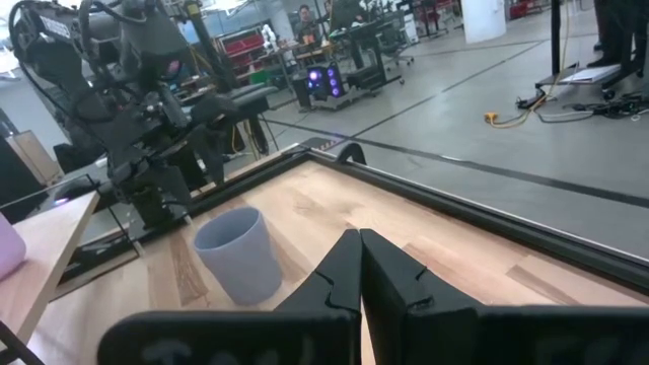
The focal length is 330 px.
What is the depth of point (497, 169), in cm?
217.3
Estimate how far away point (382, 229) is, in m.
0.465
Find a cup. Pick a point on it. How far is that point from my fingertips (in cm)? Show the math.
Where the fingertips would meet: at (356, 239), depth ≈ 10.9 cm
Cup: at (233, 248), depth ≈ 36.4 cm
Forward = object depth - fingertip depth = 36.4 - 10.9 = 25.5 cm
Right of the fingertips ≈ -11.2 cm
Down from the fingertips ≈ 5.4 cm
Total distance = sqrt(forward^2 + right^2 + down^2) = sqrt(25.5^2 + (-11.2)^2 + 5.4^2) = 28.4 cm
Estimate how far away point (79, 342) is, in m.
0.448
